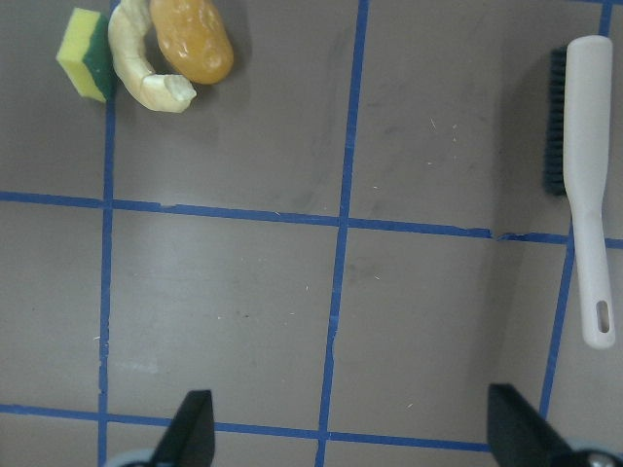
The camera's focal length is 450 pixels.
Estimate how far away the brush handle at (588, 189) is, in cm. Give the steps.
Actual span ≈ 27.0 cm
Endpoints: (587, 36), (590, 344)
Apparent span = √((590 − 587)² + (344 − 36)²) = 308 px
Depth = focal length × actual span ÷ apparent span = 450 × 27.0 ÷ 308 = 39.4 cm
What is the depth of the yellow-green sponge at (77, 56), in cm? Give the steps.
Actual span ≈ 4.8 cm
Endpoints: (56, 59), (109, 52)
Apparent span = √((109 − 56)² + (59 − 52)²) = 53 px
Depth = focal length × actual span ÷ apparent span = 450 × 4.8 ÷ 53 = 40.8 cm
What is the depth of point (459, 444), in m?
0.498
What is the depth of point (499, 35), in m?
0.436
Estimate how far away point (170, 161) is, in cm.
46.1
